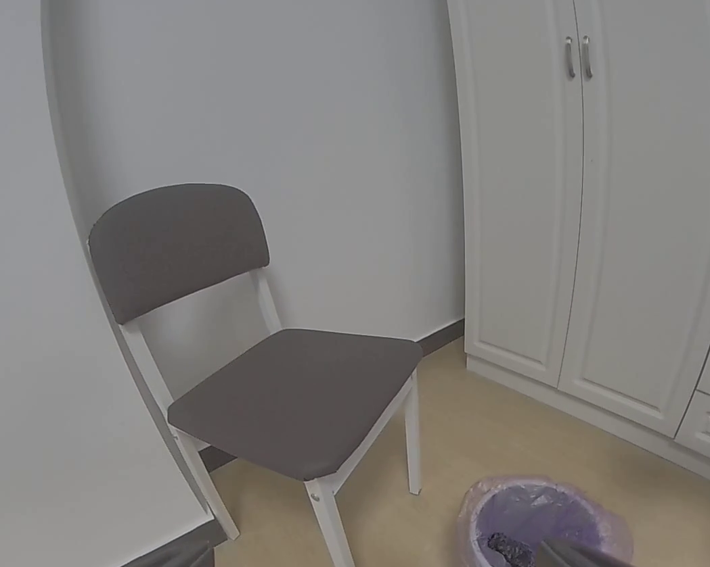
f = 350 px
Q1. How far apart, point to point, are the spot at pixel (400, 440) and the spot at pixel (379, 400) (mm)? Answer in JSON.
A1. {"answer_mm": 579}

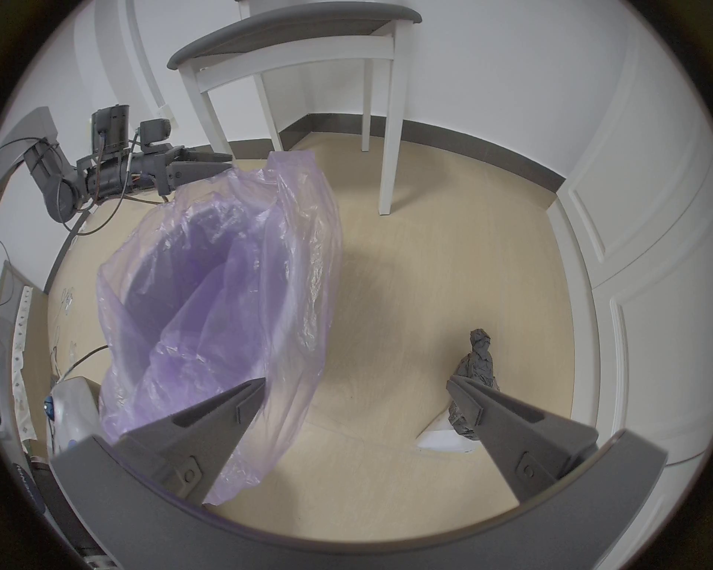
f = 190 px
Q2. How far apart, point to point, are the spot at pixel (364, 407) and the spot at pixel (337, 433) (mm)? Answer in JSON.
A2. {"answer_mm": 66}

